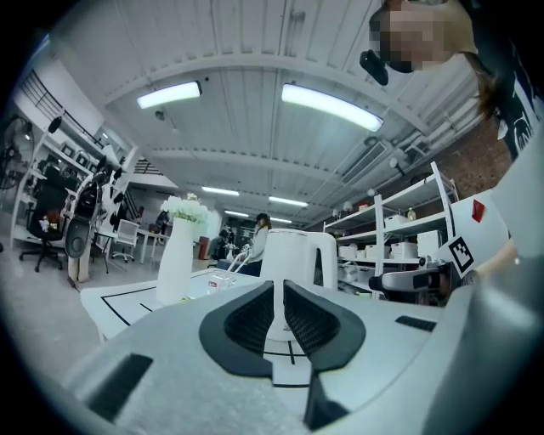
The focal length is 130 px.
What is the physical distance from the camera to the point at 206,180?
12.882 feet

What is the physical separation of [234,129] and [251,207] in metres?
2.981

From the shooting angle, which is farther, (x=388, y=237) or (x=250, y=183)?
(x=250, y=183)

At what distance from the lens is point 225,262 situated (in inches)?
73.25

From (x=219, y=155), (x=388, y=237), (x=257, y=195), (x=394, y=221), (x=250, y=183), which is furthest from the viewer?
(x=257, y=195)

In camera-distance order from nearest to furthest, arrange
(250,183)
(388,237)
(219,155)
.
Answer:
(388,237)
(219,155)
(250,183)

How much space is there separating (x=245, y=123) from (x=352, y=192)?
3179 mm

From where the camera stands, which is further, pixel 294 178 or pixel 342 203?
pixel 342 203

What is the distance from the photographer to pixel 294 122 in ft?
5.746

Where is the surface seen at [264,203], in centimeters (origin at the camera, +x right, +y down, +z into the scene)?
(-40.6, -51.4, 460.0)

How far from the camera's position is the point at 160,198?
4.216m

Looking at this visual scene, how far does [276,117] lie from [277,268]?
2196 mm

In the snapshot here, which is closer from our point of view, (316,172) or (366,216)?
(366,216)

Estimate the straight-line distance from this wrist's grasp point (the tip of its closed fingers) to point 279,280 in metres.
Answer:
0.179

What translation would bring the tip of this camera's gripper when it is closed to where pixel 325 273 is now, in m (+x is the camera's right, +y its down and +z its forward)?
(0.096, 0.062, 0.135)

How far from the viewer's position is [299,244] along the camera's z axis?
0.285 m

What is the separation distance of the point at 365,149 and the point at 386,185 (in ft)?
3.119

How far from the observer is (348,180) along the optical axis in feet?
8.230

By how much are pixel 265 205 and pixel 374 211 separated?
3449mm

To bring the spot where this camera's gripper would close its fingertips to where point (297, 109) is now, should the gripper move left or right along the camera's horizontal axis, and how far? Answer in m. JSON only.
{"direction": "right", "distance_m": 0.306}

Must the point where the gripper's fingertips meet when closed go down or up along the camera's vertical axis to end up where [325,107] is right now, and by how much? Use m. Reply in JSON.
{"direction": "up", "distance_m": 1.259}

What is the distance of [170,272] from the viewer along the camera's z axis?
25.9cm

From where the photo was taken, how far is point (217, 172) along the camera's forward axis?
3373 millimetres

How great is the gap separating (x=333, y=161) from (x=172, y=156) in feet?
12.593

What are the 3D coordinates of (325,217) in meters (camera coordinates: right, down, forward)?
(1.851, -0.022, 4.586)

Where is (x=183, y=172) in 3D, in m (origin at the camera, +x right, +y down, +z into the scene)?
(-2.969, -1.464, 3.465)

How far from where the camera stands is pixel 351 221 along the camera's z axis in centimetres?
257.7
